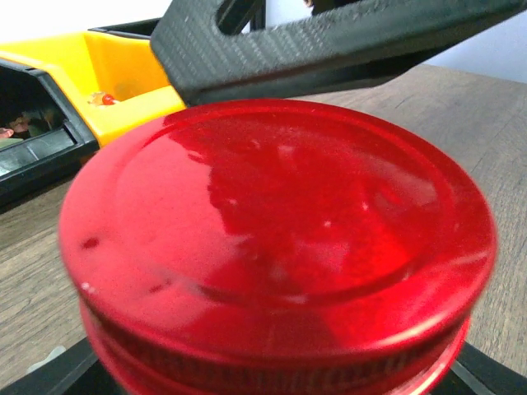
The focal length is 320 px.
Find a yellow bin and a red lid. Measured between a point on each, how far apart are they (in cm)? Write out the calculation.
Yellow bin: at (86, 62), depth ≈ 39.1 cm
Red lid: at (253, 243), depth ≈ 4.5 cm
Gap across the image ≈ 28.0 cm
Depth gap = 39.1 - 4.5 = 34.6 cm
Straight-line distance = √(gap across the image² + depth gap²) = √(28.0² + 34.6²) = 44.5 cm
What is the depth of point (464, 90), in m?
0.46
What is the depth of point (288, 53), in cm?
6.9
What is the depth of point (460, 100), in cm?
42.8
